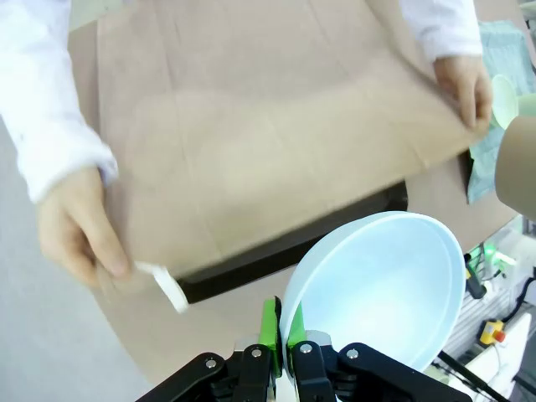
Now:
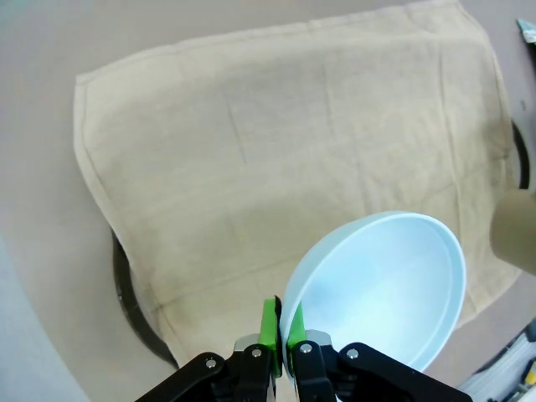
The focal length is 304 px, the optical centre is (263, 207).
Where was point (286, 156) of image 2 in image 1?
[196, 124]
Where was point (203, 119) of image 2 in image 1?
[150, 106]
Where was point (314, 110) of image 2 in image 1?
[213, 97]
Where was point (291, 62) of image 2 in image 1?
[201, 69]
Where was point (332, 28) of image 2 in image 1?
[231, 44]
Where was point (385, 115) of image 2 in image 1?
[263, 96]
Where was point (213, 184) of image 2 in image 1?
[156, 141]
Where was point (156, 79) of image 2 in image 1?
[125, 84]
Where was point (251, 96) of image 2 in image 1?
[176, 92]
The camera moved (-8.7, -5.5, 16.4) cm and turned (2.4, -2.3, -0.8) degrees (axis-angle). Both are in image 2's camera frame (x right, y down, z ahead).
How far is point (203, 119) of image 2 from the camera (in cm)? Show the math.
Same point in image 1: (150, 106)
Lens distortion: too large to triangulate
Estimated depth ≈ 20.7 cm
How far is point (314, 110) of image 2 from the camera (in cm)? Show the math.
Same point in image 1: (213, 97)
Lens distortion: too large to triangulate
Estimated depth ≈ 22.3 cm
